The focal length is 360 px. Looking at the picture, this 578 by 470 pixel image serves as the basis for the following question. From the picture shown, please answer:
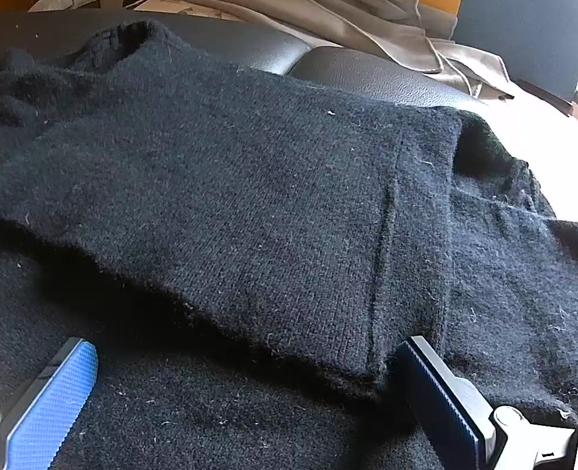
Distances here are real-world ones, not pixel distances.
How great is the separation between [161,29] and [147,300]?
0.204 metres

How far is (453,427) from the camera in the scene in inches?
2.87

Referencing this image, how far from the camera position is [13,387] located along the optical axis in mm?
82

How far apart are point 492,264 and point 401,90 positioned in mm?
197

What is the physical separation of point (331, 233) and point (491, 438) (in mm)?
90

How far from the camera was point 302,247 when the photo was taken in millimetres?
126

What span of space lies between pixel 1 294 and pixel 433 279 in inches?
6.53

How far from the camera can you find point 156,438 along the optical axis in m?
0.086

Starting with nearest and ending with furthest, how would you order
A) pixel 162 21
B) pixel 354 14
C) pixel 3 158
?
pixel 3 158 → pixel 162 21 → pixel 354 14

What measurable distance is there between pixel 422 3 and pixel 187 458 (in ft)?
2.873

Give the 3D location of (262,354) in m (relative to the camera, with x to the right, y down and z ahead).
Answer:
(-0.008, 0.037, 0.106)

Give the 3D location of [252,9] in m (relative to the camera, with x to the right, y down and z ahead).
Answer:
(-0.057, -0.423, 0.572)

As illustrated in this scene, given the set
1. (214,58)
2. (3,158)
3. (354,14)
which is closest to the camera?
(3,158)

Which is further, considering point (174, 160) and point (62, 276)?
point (174, 160)

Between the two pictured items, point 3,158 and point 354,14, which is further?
point 354,14

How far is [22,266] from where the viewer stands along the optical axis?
110 millimetres

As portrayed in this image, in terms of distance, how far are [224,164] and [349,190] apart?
54 millimetres

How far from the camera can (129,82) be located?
174mm

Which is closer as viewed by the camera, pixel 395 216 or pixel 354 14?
pixel 395 216

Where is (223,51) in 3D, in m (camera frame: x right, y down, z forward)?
(-0.054, -0.163, 0.285)

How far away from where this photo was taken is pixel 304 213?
137mm

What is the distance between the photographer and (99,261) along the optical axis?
0.345 feet

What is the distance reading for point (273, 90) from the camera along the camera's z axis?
0.193m
